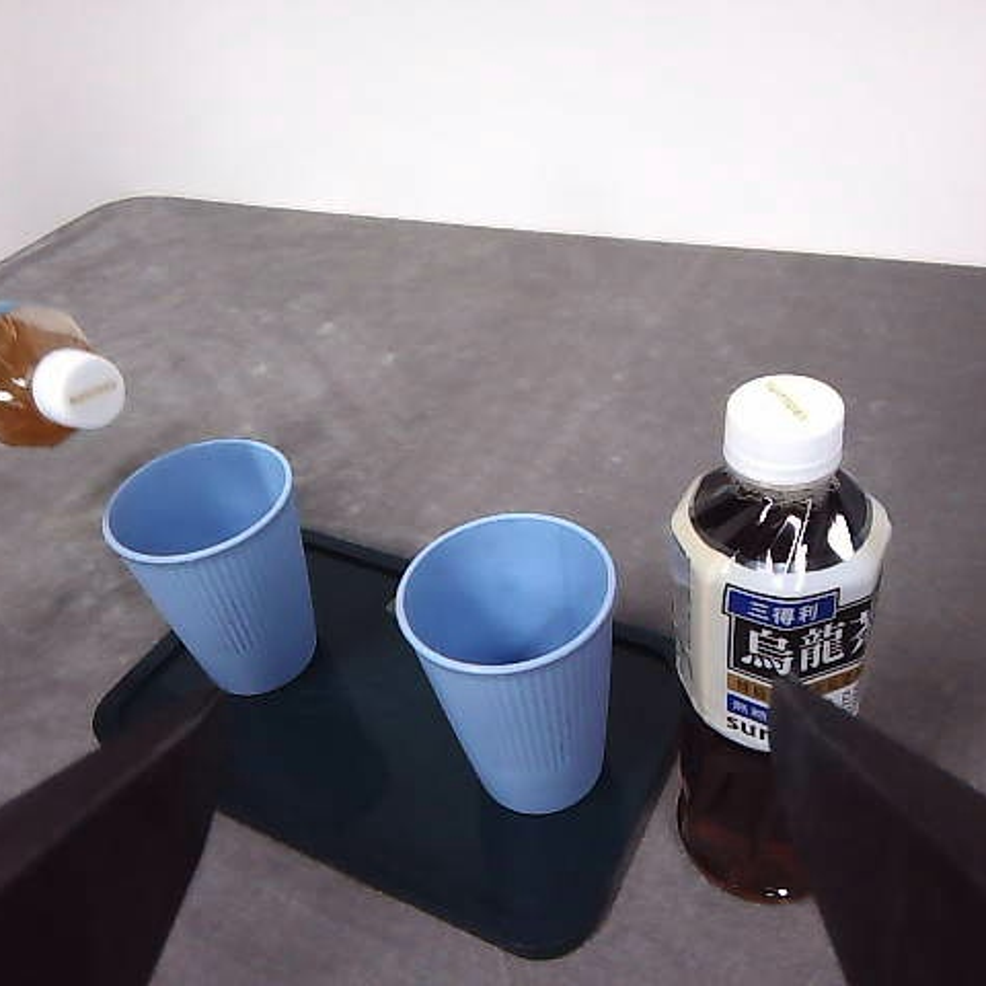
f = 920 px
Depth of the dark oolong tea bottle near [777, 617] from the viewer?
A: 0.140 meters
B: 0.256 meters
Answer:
B: 0.256 meters
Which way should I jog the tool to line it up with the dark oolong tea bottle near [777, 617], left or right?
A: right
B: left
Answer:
A: right
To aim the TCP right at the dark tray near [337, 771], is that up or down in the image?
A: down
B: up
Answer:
A: down
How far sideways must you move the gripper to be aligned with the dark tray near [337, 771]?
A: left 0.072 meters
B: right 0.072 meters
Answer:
A: left 0.072 meters
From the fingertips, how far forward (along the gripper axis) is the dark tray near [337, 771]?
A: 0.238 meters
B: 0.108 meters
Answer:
A: 0.238 meters
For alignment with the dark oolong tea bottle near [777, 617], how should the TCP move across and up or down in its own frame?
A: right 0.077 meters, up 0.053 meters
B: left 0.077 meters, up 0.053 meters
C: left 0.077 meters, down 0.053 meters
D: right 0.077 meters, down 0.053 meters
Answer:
D: right 0.077 meters, down 0.053 meters
